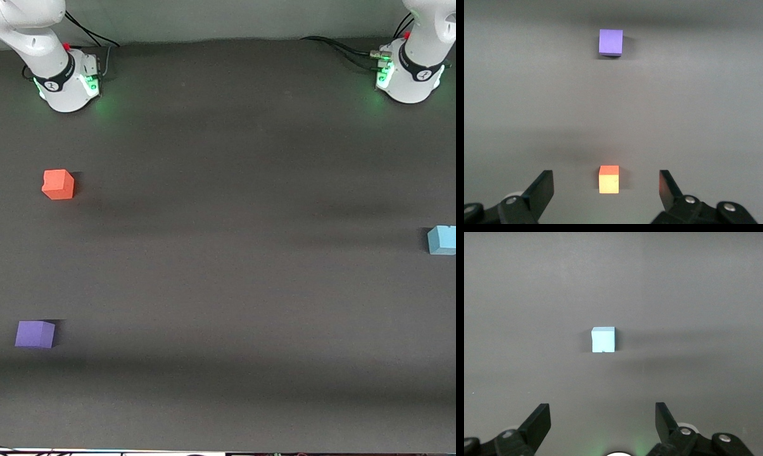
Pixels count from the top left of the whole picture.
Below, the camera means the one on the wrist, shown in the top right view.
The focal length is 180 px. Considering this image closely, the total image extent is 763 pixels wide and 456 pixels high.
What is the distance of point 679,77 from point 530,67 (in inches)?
17.99

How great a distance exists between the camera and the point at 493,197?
0.63 m

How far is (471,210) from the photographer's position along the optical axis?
98 mm

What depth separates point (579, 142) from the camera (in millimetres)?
593

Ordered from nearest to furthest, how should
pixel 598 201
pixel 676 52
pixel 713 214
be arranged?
pixel 713 214
pixel 676 52
pixel 598 201

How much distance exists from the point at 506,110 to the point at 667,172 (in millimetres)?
582

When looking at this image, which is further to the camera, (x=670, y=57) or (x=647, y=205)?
(x=647, y=205)

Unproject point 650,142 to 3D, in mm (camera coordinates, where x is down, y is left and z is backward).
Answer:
(96, -117, -590)

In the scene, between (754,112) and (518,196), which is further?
(754,112)

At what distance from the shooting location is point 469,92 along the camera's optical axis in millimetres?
570

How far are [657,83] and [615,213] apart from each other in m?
0.47

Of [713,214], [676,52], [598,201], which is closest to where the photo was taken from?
[713,214]

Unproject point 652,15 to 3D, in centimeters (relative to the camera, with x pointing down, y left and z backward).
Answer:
(-28.5, -11.1, -52.5)

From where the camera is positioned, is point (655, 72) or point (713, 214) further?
point (655, 72)

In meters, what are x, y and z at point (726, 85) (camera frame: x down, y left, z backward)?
(-0.084, -0.346, -0.556)

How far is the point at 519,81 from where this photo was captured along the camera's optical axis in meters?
0.56

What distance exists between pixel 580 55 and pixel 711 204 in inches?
26.30

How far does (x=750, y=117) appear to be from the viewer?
572 millimetres

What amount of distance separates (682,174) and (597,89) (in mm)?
401

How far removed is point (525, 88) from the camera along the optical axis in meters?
0.56

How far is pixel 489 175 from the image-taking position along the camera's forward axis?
61.8 cm

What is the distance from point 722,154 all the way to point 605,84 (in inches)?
17.81

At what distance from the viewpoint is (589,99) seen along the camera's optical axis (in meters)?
0.57
